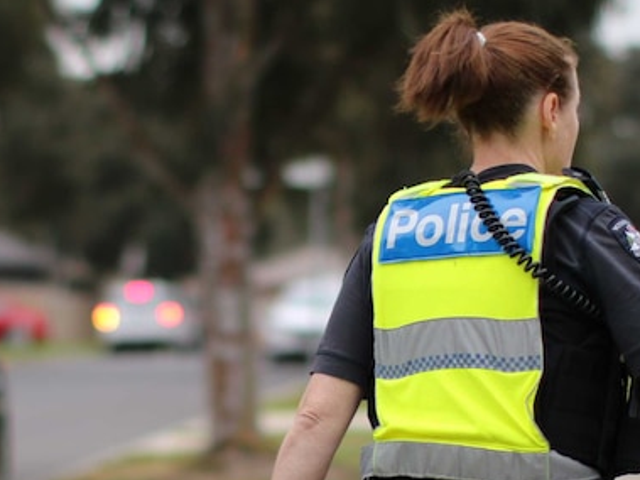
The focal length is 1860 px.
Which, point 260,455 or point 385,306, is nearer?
point 385,306

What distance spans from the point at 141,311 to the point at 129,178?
20.2 meters

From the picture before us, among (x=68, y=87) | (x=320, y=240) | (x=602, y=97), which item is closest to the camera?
(x=602, y=97)

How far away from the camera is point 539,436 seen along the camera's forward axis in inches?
121

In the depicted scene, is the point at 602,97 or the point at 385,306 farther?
the point at 602,97

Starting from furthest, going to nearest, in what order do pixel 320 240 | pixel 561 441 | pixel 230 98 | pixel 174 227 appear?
1. pixel 174 227
2. pixel 320 240
3. pixel 230 98
4. pixel 561 441

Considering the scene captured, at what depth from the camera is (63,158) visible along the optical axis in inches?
2046

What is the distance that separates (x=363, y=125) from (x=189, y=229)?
55.9 m

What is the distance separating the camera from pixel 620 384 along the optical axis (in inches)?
126

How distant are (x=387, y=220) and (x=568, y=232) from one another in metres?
0.34

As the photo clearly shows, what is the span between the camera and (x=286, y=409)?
23283mm

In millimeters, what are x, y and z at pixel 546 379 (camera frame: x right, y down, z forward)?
(375, 231, 3109)

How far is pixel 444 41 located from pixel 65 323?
62.7 metres

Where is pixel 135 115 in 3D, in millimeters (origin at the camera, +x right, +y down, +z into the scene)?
(-1629, -1099, 16406)

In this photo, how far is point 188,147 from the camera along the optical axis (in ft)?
56.8

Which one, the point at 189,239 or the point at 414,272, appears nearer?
the point at 414,272

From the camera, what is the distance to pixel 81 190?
179 ft

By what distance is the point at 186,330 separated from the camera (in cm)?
4916

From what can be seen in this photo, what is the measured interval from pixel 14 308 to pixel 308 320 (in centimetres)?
2330

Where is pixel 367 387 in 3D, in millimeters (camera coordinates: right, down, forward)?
(86, 269, 3398)

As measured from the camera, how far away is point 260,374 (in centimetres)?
3503

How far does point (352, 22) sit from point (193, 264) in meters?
64.3

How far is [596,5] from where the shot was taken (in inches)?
598
